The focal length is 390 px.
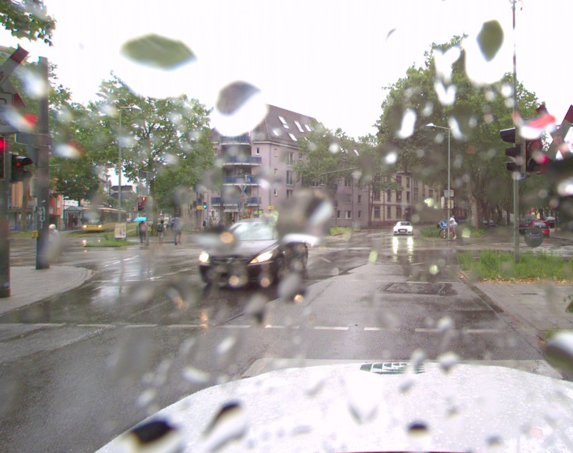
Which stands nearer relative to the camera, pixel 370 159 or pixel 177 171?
pixel 177 171

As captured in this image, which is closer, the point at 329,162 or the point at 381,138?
the point at 381,138

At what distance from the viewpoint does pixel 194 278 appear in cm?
1074

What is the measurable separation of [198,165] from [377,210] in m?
42.6

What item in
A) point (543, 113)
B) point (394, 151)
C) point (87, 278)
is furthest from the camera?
point (394, 151)

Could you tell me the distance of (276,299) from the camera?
24.5 ft

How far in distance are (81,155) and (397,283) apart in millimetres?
37592

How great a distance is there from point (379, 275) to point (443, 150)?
29.3m

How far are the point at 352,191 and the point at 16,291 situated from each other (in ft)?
201

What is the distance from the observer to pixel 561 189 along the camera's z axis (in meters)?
34.4

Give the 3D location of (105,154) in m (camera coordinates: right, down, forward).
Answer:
(-13.45, -5.64, 35.01)

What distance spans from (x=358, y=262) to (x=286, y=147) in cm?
4696

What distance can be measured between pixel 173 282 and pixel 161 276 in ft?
4.58

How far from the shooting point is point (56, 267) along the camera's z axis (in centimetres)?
1506

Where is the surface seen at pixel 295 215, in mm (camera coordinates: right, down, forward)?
(1713, -1665, 59030)

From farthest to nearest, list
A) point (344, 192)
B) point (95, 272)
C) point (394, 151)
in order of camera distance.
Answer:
1. point (344, 192)
2. point (394, 151)
3. point (95, 272)

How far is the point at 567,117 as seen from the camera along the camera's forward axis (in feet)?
19.4

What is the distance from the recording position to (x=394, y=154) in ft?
123

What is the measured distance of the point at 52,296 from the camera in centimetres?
951

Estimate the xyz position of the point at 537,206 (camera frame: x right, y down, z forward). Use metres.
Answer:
(4.50, -0.34, 6.18)

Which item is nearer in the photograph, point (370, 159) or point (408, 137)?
point (408, 137)

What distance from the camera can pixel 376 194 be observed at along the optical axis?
73.1m

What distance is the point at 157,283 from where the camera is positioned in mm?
10263
